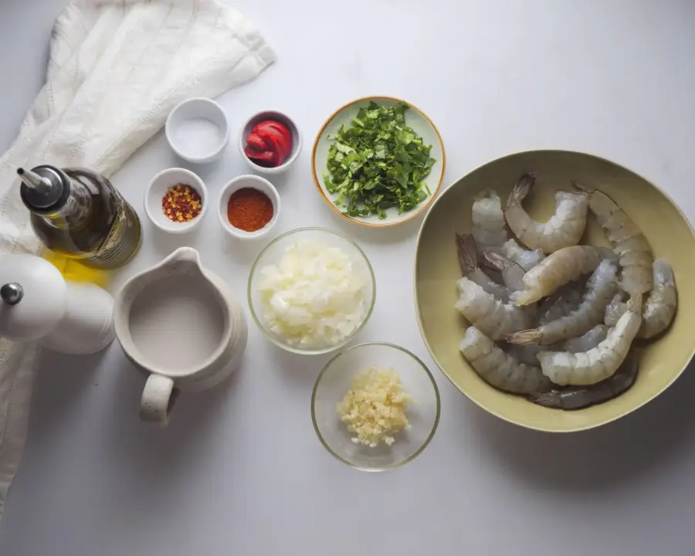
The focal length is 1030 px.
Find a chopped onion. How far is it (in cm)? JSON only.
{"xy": [313, 296], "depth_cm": 85.4}
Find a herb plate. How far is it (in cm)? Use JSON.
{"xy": [411, 123], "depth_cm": 92.8}
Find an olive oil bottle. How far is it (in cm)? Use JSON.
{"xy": [80, 215], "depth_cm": 80.9}
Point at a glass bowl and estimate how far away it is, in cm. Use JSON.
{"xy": [413, 411], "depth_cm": 87.9}
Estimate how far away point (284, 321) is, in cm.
86.2
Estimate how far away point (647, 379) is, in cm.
86.2
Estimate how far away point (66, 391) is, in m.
0.896
